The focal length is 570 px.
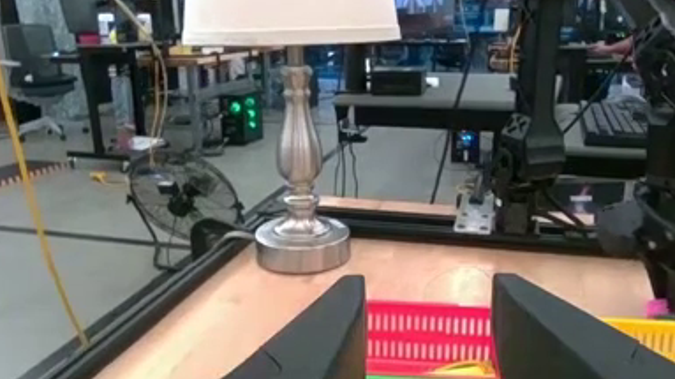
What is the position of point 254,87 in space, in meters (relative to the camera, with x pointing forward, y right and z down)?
(5.077, -0.719, -0.897)

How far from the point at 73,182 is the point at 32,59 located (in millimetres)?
948

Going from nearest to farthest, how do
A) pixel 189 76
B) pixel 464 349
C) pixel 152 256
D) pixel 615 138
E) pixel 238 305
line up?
pixel 464 349
pixel 238 305
pixel 615 138
pixel 152 256
pixel 189 76

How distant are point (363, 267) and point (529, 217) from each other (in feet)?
0.853

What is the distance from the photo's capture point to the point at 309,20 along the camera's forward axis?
67.5cm

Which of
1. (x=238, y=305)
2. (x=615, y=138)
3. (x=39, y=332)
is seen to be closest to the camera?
(x=238, y=305)

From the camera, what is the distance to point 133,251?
312.8 cm

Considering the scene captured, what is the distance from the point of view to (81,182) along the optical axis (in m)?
4.446

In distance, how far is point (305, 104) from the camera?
79.5cm

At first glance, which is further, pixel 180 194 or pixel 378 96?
pixel 180 194

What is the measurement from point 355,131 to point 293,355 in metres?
1.614

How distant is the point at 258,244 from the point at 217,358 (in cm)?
28.2

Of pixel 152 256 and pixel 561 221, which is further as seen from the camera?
pixel 152 256

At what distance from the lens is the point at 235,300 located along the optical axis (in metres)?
0.725

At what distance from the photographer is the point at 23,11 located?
4.340 metres

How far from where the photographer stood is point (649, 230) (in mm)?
520

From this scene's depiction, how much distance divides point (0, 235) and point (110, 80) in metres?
1.642

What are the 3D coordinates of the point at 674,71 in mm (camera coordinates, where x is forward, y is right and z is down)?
(486, 298, -104)

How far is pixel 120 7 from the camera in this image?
169.47 inches

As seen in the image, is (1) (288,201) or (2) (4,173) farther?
(2) (4,173)

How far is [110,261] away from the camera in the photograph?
2981mm

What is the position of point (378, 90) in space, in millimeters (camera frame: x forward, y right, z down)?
(1576, 114, -272)

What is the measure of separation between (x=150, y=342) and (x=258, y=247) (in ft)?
0.844
